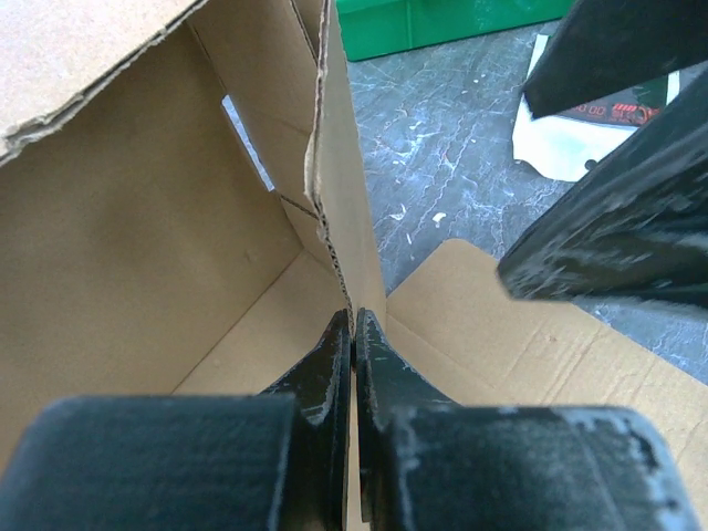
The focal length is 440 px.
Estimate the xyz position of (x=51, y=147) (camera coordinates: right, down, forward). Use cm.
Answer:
(-10.3, -3.9, 14.2)

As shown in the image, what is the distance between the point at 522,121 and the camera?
27.9 centimetres

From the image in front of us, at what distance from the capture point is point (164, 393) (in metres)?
0.236

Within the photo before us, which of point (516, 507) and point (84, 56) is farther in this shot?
point (84, 56)

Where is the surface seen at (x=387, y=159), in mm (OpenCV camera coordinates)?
(18, -71, 290)

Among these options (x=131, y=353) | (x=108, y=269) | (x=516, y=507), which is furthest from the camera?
(x=131, y=353)

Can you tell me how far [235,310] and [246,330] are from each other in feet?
0.045

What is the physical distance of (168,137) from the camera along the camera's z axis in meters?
0.167

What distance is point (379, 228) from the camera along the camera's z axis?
0.267 meters

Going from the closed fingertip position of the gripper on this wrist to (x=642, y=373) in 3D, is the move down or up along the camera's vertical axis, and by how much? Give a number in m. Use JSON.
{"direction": "down", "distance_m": 0.033}

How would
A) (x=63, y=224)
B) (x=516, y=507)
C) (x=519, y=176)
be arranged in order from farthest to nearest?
(x=519, y=176) → (x=63, y=224) → (x=516, y=507)

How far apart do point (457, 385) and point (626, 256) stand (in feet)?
0.486

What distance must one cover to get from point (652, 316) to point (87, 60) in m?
0.254

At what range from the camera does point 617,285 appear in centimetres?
9.5

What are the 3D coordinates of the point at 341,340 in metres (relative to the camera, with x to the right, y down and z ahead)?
(-0.005, 0.020, 0.115)

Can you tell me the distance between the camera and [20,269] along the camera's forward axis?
0.151 metres

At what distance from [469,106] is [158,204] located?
21.8cm

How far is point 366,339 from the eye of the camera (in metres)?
0.116

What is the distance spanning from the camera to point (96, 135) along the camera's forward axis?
150mm

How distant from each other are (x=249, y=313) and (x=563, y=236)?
0.662ft

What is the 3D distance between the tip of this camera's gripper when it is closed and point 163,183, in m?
0.099

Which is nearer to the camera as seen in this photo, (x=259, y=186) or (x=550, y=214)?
(x=550, y=214)

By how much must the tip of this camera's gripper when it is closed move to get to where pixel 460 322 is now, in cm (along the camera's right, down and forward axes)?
(5.6, 1.1, 8.6)

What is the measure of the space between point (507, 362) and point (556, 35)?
15.1 centimetres

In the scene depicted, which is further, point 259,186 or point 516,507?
point 259,186

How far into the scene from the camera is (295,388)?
0.271ft

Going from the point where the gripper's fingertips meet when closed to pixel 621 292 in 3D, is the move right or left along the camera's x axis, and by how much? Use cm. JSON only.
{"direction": "right", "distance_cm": 6.1}
